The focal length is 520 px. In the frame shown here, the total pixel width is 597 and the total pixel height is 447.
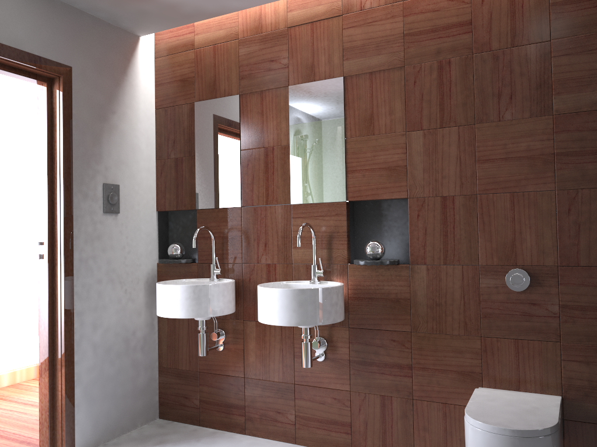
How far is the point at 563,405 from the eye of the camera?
7.02 feet

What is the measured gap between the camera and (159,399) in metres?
3.16

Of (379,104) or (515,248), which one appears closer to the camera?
(515,248)

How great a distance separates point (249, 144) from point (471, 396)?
1706 millimetres

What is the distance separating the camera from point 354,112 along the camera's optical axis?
260 centimetres

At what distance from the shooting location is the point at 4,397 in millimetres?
3648

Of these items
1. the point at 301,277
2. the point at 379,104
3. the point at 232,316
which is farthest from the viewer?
the point at 232,316

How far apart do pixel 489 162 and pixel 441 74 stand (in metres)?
0.47

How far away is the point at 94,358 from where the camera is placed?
2.75 m

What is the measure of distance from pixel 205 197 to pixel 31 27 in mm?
1206

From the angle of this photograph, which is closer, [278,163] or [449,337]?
[449,337]

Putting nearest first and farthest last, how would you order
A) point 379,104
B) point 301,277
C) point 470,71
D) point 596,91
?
point 596,91, point 470,71, point 379,104, point 301,277

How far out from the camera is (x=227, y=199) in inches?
116

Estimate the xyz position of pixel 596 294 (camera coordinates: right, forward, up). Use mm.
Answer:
(1205, 2093, -289)

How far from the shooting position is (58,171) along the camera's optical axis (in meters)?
2.62

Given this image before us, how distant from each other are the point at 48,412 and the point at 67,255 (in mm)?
789

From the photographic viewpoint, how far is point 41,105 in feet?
8.66

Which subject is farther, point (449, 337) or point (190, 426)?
point (190, 426)

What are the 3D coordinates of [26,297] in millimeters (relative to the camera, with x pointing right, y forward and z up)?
(-2163, 4113, -587)

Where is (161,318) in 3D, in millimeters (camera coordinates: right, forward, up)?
(-835, 3158, -582)

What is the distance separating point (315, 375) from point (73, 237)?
1.43 m

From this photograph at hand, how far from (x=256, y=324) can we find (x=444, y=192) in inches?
48.5

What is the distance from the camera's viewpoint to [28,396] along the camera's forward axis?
12.0 ft
